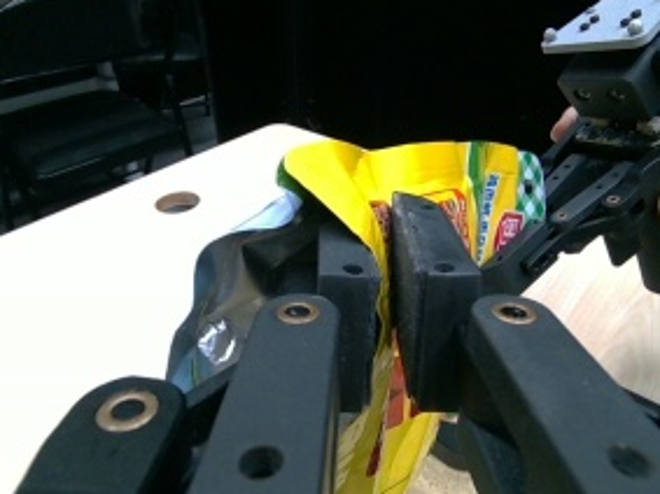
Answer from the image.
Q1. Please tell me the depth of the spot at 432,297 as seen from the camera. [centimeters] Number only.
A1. 8.1

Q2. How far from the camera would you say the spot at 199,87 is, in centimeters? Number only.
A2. 185.1

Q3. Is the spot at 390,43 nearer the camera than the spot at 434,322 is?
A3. No.

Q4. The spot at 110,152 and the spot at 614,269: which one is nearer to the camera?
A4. spot at 614,269

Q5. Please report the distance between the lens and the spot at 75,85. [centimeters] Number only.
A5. 157.4

